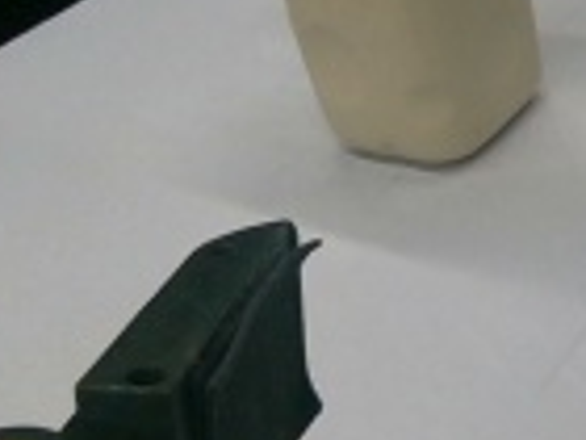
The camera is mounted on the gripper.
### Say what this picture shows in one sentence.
A dark gripper finger reaches over a white surface, with the lower part of a cream-coloured object standing beyond it.

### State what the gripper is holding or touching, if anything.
Nothing that can be seen.

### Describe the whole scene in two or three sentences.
A plain white surface fills most of the view, with a faint shadow across it and a black area in the top left corner. The rounded, tapering base of a beige object is visible at the top, cut off by the edge of the picture. A dark greenish gripper finger with a small hole in it comes in from the bottom.

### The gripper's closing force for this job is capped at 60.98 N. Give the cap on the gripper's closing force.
60.98 N

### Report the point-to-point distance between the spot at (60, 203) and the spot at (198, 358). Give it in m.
0.397 m

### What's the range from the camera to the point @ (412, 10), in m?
0.336 m

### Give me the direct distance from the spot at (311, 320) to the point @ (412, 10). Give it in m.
0.119 m

